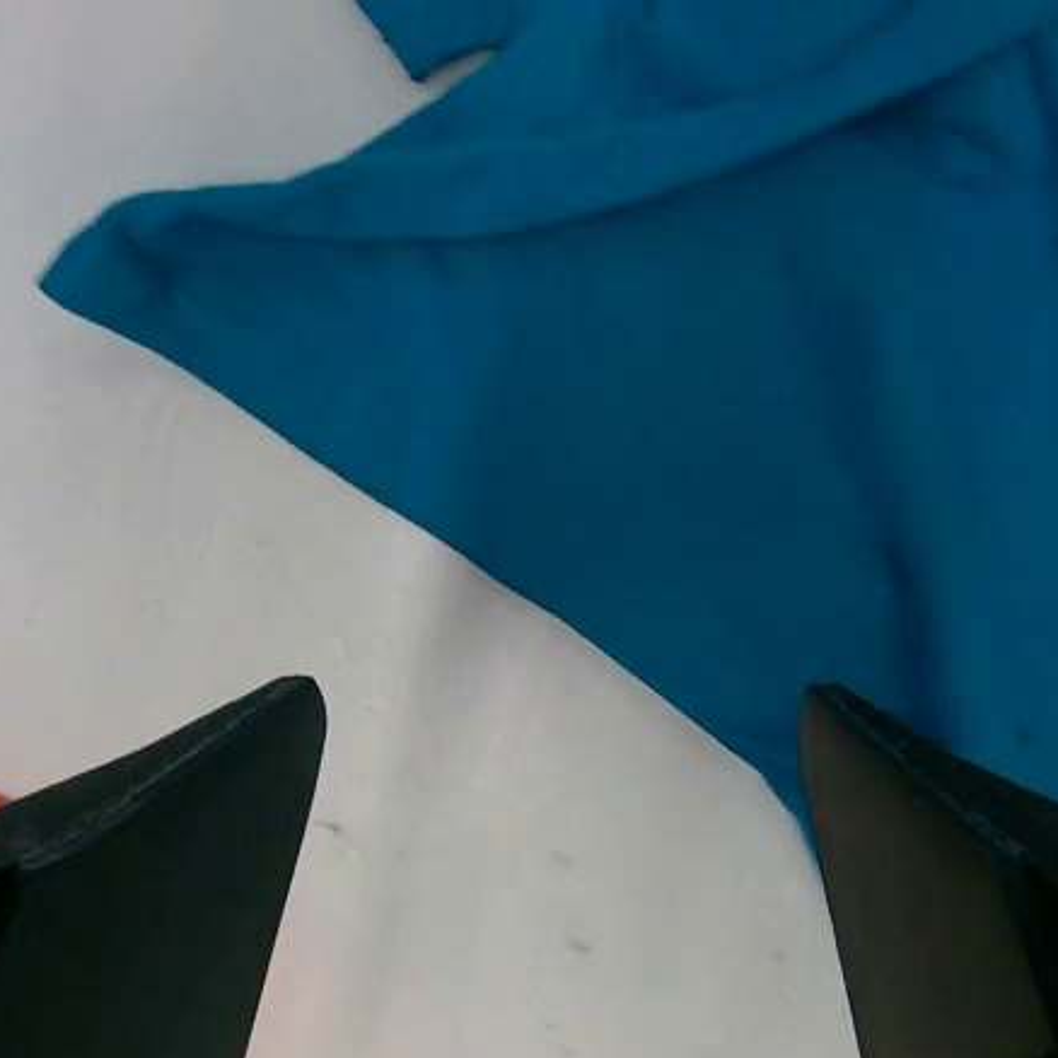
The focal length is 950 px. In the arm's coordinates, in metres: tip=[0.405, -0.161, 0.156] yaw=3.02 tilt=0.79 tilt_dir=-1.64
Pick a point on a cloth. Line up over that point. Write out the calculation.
Cloth: pixel (752, 324)
Where the gripper would land: (599, 610)
Gap right in the picture ~ 0.043 m
Gap up in the picture ~ 0.080 m
Picture right, in the arm's axes = (cos(yaw), sin(yaw)) = (cos(3.02), sin(3.02)) = (-0.993, 0.121)
Picture up, in the arm's axes = (-sin(yaw), cos(yaw)) = (-0.121, -0.993)
Move = gap right * picture right + gap up * picture up = 0.043 * (-0.993, 0.121) + 0.080 * (-0.121, -0.993) = (-0.052, -0.074) m
New position = tip + move = (0.405, -0.161) + (-0.052, -0.074) = (0.353, -0.235) m
Distance to move = sqrt((-0.052)**2 + (-0.074)**2) = 0.090 m
Lined up already (within 0.02 m)? 0.090 >= 0.02, so no
